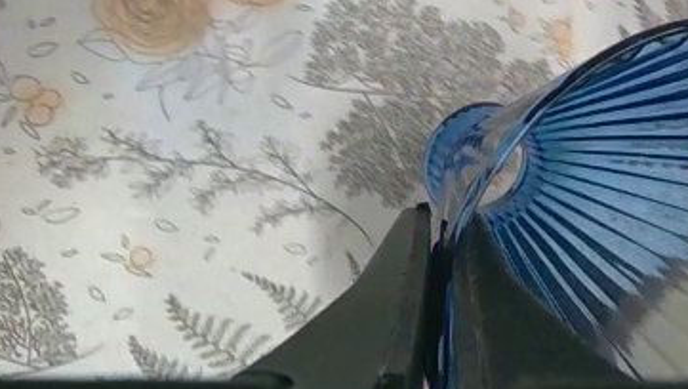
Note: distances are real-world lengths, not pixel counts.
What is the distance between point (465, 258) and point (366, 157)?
0.228 meters

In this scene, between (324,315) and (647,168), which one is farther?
(647,168)

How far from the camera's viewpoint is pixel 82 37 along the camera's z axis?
0.291 m

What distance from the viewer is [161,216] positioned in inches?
12.39

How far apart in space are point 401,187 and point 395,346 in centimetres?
26.4

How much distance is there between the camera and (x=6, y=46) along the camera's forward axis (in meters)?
0.283

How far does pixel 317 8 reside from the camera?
319 millimetres

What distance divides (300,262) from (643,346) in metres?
0.186

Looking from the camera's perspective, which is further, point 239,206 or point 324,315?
point 239,206

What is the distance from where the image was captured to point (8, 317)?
303 mm

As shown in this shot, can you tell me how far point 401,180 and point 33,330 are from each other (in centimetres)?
14.7

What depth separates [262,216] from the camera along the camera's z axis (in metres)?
0.329

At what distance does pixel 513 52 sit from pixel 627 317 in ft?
0.667

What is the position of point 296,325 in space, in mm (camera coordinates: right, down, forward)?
(-18, 52, 344)

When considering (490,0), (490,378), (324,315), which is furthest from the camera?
(490,0)

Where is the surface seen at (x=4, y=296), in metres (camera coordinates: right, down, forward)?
(-0.114, 0.034, 0.301)

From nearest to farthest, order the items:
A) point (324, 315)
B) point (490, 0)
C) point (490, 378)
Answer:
1. point (490, 378)
2. point (324, 315)
3. point (490, 0)

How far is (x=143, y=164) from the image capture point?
30.8cm

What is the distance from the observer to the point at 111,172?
305mm

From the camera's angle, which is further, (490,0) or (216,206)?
(490,0)

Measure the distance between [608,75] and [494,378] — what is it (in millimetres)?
89

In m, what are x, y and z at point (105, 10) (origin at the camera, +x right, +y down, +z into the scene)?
(-0.081, -0.064, 0.292)

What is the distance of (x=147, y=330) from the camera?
0.322m
